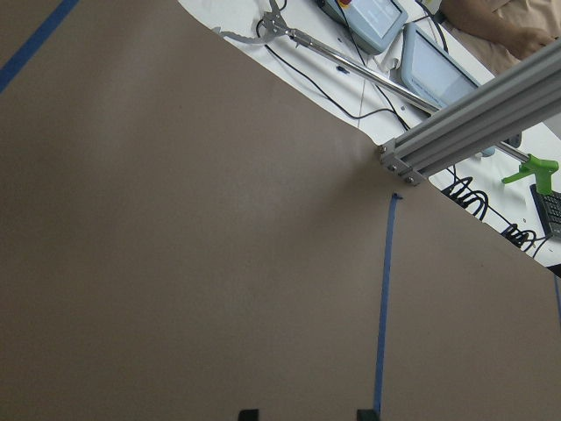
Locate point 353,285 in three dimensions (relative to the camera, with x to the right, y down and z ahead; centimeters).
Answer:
(7.6, 7.5, 42.4)

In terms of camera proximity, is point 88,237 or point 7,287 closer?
point 7,287

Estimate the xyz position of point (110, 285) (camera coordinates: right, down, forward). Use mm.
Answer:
(-121, 52, 290)

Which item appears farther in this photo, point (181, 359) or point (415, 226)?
point (415, 226)

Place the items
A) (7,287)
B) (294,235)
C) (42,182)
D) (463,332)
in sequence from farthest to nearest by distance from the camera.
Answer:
(463,332) > (294,235) > (42,182) > (7,287)

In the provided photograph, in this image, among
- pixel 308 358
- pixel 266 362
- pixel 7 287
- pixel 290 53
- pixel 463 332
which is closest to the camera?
pixel 7 287

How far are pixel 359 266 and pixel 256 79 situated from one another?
23.4cm

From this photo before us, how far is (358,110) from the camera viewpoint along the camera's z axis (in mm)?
727

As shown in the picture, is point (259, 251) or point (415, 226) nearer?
point (259, 251)

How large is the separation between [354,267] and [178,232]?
19.6 cm

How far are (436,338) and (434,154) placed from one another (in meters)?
0.21

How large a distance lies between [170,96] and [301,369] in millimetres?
273

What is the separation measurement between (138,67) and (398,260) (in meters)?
0.34

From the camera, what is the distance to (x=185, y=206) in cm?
34.6

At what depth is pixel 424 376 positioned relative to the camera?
437 mm

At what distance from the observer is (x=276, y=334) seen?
352 mm

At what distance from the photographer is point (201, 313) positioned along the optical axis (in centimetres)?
32.0

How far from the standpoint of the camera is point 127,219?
0.31 m

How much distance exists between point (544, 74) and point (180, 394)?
0.41 metres

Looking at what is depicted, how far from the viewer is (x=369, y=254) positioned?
0.45 meters

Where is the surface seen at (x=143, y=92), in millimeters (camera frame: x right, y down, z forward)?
(-122, -107, 362)

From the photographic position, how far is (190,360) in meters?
0.30

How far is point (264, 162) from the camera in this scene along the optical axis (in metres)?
0.41
